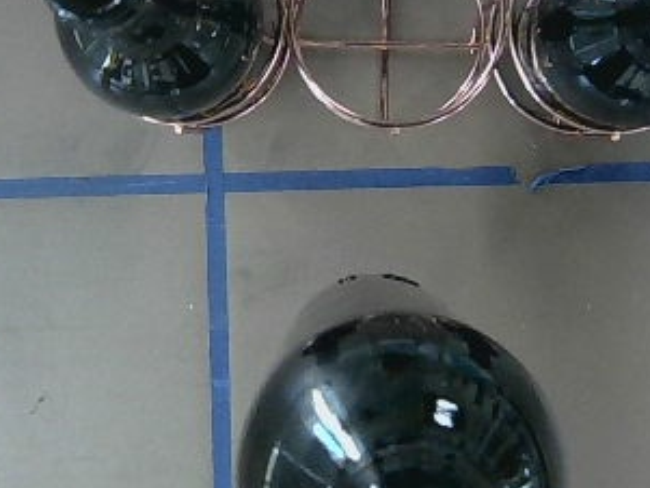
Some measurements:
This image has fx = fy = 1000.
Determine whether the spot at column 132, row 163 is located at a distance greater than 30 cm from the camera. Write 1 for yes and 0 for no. 1
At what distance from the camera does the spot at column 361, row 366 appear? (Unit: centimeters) Approximately 21.4 cm.
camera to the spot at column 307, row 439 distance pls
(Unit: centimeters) Approximately 20.6 cm.
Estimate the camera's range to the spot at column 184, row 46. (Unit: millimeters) Approximately 328 mm.
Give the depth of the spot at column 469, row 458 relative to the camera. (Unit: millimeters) Approximately 195 mm.
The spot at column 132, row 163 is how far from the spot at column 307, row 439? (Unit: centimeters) Approximately 32.8 cm.
